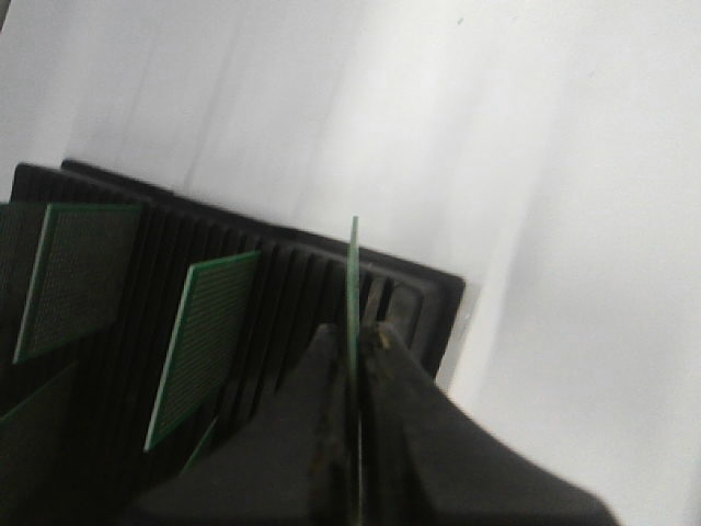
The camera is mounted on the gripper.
Find the distance between the surface at (90, 505) and the surface at (444, 361). A rough figure will do. Use a full sentence.
The surface at (90, 505) and the surface at (444, 361) sit about 184 millimetres from each other.

How much distance separates the camera from the surface at (90, 505)? A rough figure will do. Use a full sentence.
The camera is separated from the surface at (90, 505) by 263 millimetres.

How far into the scene is the surface at (444, 361), counting from the camera? A rough figure will do. Use a full sentence.
From the lens, the surface at (444, 361) is about 246 millimetres away.

How far is the surface at (309, 180) from me, looking through this camera? A rough figure will do. Use a full sentence.
In this image, the depth of the surface at (309, 180) is roughly 285 millimetres.

I want to know how far the surface at (219, 78) is from the camera. A rough figure will do. Use a full sentence.
Along the camera's viewing axis, the surface at (219, 78) is 316 millimetres out.

I'd like the distance from the camera to the surface at (349, 471). A rough figure will do. Use a full sentence.
The distance from the camera to the surface at (349, 471) is 104 millimetres.

